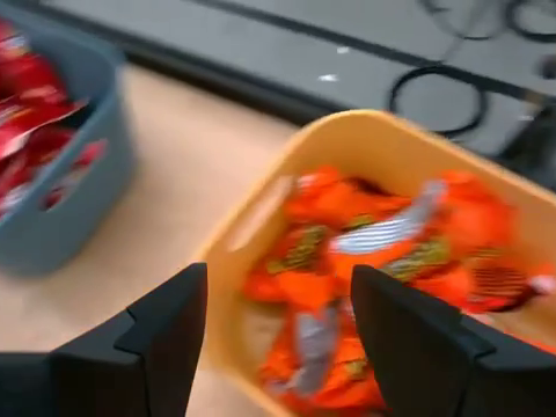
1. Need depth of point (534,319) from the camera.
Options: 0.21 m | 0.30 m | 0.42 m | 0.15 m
0.21 m
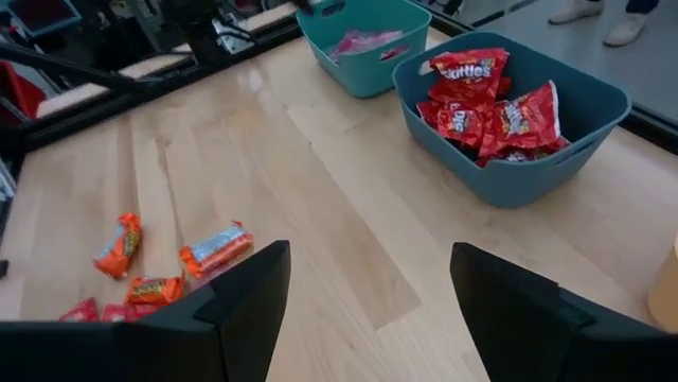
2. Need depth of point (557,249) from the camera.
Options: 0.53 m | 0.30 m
0.30 m
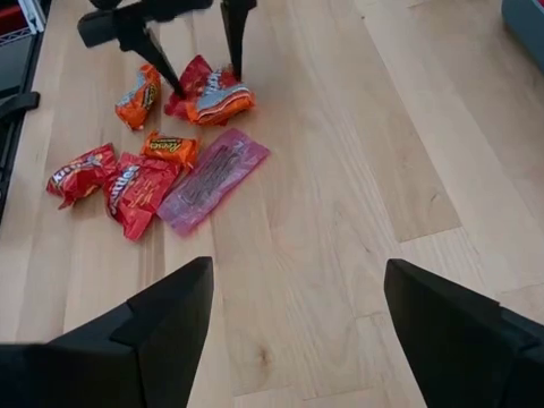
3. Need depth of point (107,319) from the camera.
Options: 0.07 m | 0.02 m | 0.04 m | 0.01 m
0.07 m
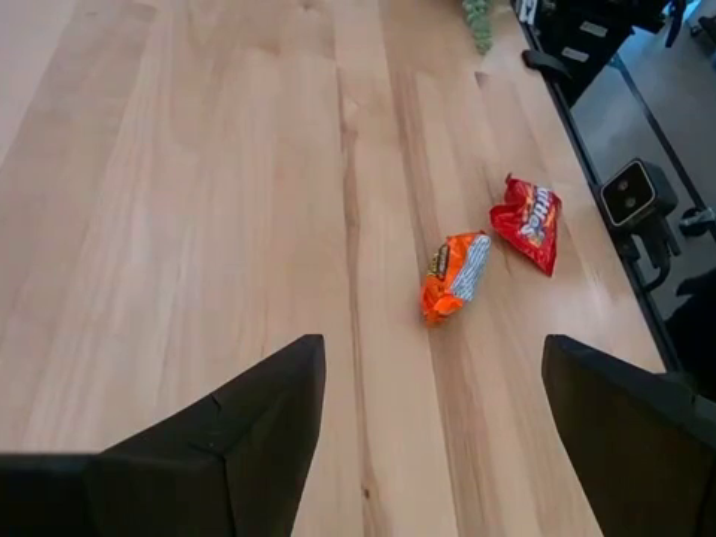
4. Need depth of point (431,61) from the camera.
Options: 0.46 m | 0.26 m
0.46 m
